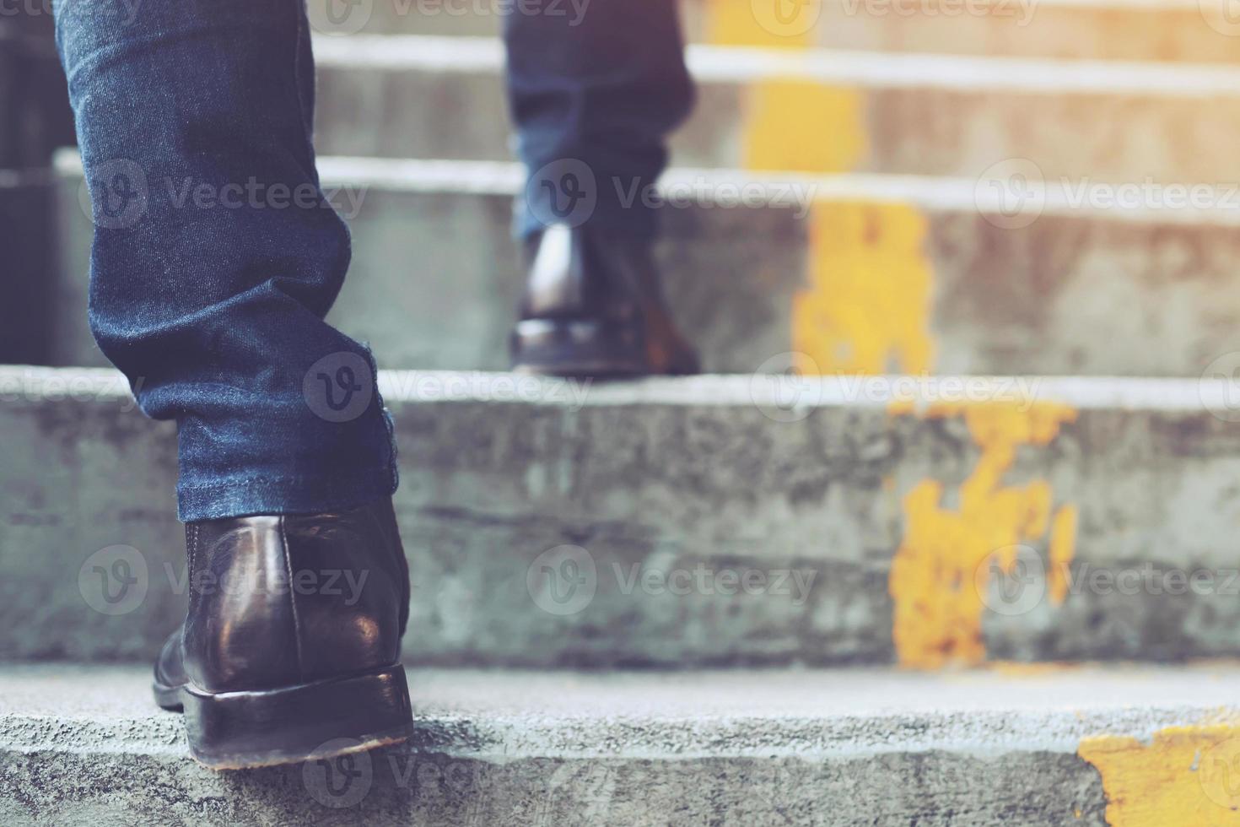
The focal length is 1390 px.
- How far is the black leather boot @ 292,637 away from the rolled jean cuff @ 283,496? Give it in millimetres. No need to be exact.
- 53 millimeters
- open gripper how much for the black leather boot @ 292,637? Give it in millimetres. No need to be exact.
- 97 millimeters
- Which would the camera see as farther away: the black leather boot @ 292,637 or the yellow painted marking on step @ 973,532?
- the yellow painted marking on step
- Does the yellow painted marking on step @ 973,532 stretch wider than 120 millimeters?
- no
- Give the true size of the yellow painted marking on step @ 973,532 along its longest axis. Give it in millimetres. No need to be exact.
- 147 millimeters
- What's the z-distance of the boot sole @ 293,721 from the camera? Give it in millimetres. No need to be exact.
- 511 millimeters
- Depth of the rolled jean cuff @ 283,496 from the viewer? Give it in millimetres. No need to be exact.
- 519 millimeters
